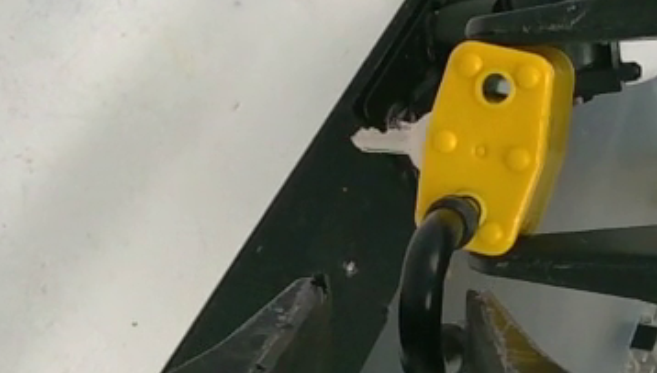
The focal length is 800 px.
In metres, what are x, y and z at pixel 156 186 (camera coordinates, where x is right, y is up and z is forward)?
(-0.088, 0.000, 0.429)

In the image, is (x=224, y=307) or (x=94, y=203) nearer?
(x=94, y=203)

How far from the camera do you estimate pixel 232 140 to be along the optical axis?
1.519ft

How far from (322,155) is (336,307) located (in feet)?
0.328

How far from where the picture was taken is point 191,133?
0.443 metres

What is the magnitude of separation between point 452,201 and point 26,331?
28.2 centimetres

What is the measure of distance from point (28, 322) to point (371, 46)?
0.912ft

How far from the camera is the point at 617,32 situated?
158mm

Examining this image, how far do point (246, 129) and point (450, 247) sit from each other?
338 millimetres

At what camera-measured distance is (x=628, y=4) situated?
155 millimetres

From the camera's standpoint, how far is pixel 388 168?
55.4 cm

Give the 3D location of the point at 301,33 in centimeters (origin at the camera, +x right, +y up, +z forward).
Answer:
(-1.5, 9.3, 49.5)

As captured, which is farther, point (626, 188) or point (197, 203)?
point (626, 188)

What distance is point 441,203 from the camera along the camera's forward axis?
0.539ft

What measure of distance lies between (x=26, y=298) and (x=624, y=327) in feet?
2.165

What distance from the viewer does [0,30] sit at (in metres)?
0.371

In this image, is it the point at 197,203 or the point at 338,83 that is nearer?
the point at 197,203

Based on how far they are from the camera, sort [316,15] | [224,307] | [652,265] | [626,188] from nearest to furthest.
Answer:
[652,265] → [224,307] → [316,15] → [626,188]

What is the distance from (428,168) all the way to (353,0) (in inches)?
14.69

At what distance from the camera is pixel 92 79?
402 millimetres

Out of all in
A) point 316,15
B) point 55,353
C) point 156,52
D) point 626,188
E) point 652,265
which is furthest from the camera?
point 626,188

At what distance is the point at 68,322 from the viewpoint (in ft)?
1.305

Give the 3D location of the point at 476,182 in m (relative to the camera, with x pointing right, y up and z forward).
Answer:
(0.032, 0.001, 0.167)
